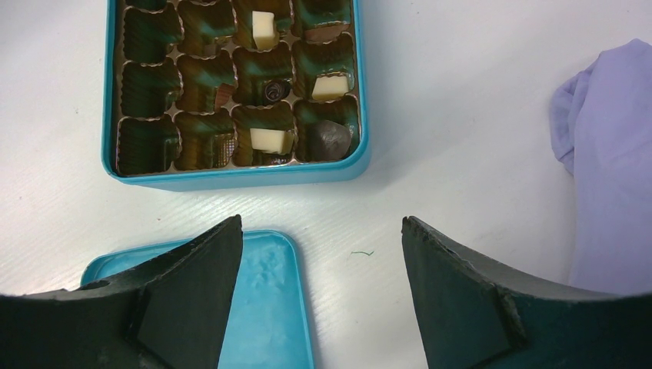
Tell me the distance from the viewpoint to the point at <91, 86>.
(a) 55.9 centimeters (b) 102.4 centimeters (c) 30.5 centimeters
c
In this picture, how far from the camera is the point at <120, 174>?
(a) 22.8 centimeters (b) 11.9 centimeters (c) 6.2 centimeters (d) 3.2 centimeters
a
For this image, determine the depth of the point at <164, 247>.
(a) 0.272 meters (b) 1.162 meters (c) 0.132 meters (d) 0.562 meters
a
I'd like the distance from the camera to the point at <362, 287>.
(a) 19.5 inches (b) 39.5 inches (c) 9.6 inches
c
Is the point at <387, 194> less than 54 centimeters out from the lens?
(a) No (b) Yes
b
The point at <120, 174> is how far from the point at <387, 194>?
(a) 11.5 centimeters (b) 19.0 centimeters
b
